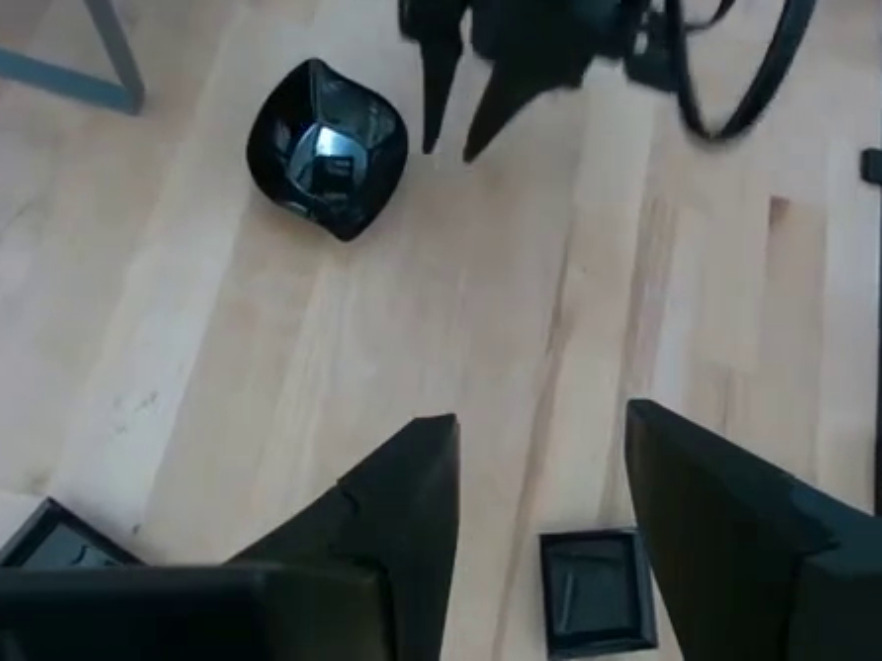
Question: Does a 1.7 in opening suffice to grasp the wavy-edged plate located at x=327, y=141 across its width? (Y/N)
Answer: N

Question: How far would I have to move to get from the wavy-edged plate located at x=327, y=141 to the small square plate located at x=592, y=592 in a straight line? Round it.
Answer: Roughly 28 cm in a straight line.

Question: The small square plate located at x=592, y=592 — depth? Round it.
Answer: The depth is 34 cm.

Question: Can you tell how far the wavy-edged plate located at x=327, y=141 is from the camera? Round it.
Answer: I'd say 34 cm.

